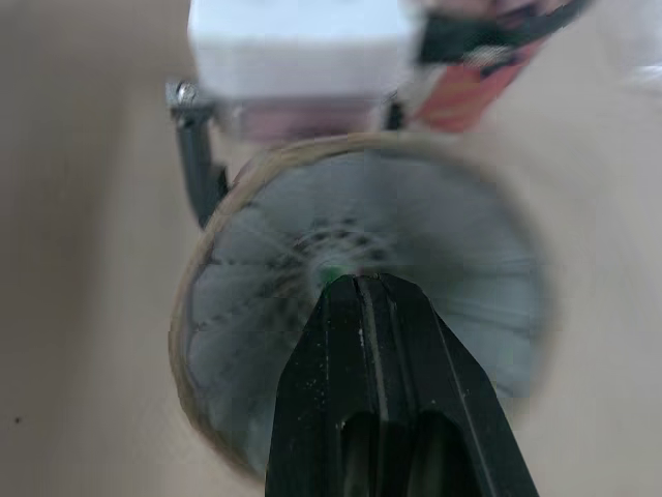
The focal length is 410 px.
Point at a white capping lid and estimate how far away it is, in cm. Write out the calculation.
Pixel: (259, 49)
Endpoints: (192, 49), (411, 49)
Size in pixels = 411 - 192 = 219 px
Real size: about 4.4 cm
Depth = focal length * real size / size in pixels = 410 * 4.4 / 219 = 8.2 cm
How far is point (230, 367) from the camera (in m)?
0.091
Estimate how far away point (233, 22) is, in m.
0.079
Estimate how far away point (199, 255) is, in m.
0.081
